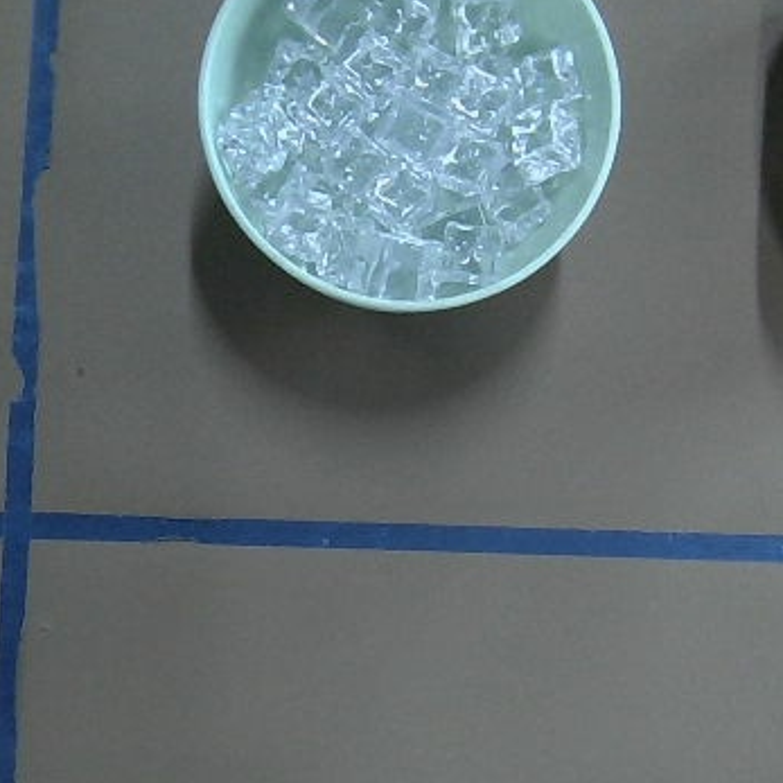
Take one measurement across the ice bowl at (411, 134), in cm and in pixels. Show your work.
Actual span: about 13.3 cm
Edge pixels: (201, 143), (617, 143)
Span in the image = 617 - 201 = 416 px
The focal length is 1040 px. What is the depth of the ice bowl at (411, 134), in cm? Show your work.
Depth = focal length * actual span / span in the image = 1040 * 13.3 / 416 = 33.2 cm
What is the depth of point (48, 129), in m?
0.389
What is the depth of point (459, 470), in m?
0.385
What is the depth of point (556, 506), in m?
0.385
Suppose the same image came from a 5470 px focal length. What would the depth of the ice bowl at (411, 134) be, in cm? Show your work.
Depth = focal length * actual span / span in the image = 5470 * 13.3 / 416 = 174.9 cm
